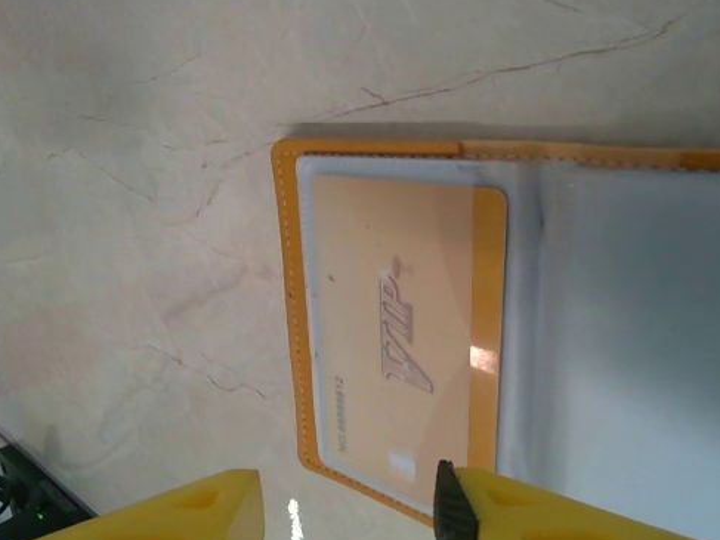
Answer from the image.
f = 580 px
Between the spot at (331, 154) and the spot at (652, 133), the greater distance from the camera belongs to the spot at (331, 154).
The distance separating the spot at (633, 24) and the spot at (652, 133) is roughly 2 cm.
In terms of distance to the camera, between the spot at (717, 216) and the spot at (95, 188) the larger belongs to the spot at (95, 188).
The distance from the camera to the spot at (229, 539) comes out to 7 cm.
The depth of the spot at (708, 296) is 10 cm.
